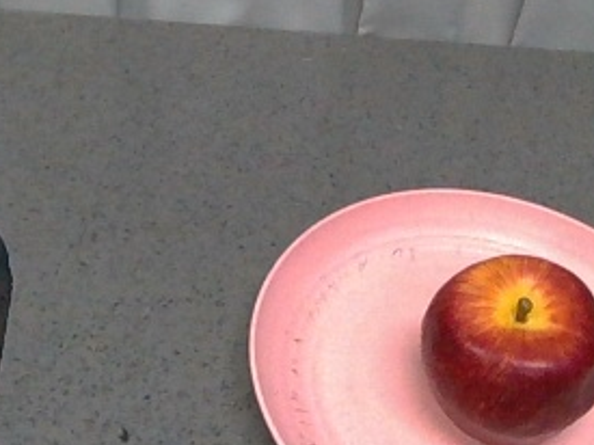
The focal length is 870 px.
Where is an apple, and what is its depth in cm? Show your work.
Pixel: (513, 329)
Edges: (473, 263), (556, 430)
Size in the image = sqrt((556 - 473)^2 + (430 - 263)^2) = 186 px
Real size ≈ 7.6 cm
Depth = focal length * real size / size in the image = 870 * 7.6 / 186 = 35.5 cm
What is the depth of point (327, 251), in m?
0.470
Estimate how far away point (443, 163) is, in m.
0.575
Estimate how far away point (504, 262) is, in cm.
38.9
